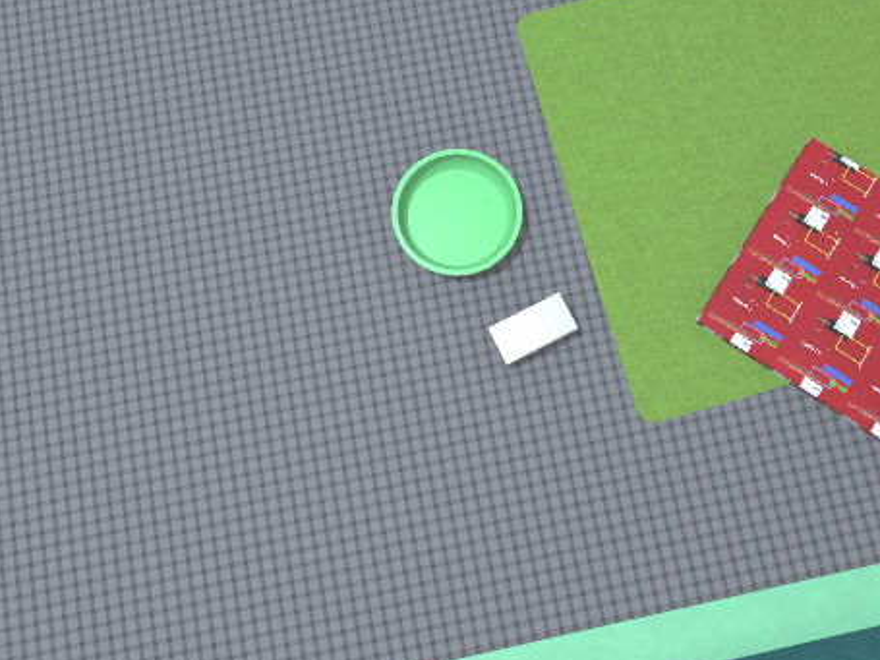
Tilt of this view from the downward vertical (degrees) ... 7 degrees
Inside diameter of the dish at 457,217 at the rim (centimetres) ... 9.8 centimeters
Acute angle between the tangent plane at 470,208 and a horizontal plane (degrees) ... 0 degrees
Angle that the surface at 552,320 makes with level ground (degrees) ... 0 degrees
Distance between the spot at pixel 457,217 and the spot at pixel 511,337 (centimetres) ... 11.4 centimeters
